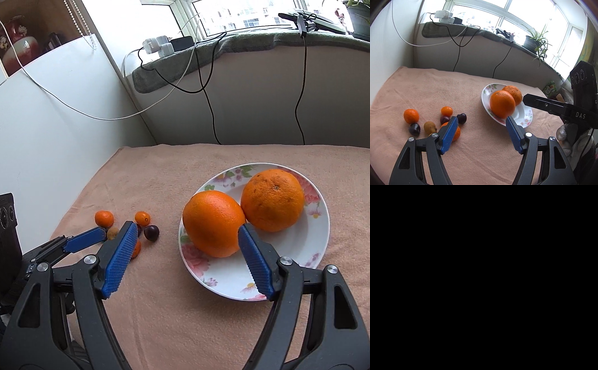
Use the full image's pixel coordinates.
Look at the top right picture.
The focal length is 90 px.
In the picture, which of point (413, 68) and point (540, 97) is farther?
point (413, 68)

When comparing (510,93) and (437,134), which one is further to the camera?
(510,93)

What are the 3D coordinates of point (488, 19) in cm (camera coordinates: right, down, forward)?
(8.2, -103.9, 87.4)

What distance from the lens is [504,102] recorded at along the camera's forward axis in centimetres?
19.3

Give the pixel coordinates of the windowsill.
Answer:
(469, 30)

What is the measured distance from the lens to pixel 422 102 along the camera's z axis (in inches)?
7.49

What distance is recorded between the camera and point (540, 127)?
0.256 m

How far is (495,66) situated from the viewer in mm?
504

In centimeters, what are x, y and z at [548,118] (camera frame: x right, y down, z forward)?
(31.3, 11.2, 31.3)

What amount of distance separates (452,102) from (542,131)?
1.047ft

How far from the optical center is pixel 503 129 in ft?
0.695

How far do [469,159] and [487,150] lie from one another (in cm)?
4.5

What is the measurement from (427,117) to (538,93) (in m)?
0.571

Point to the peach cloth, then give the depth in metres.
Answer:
(469, 149), 0.151 metres

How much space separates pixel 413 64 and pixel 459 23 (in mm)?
354

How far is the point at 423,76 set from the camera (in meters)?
0.256

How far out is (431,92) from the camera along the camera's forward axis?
22.6 centimetres

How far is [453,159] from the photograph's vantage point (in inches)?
4.88

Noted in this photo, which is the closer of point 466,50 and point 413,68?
point 413,68
